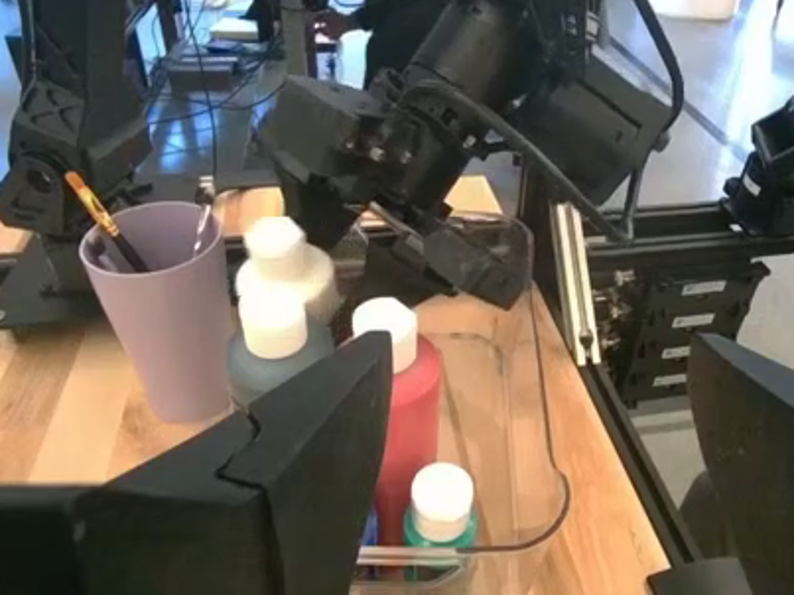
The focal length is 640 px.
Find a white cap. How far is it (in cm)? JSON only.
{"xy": [381, 316], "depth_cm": 27.6}
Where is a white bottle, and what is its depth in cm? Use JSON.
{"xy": [292, 263], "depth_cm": 31.4}
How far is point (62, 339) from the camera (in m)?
0.478
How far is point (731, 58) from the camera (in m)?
3.946
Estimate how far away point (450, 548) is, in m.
0.270
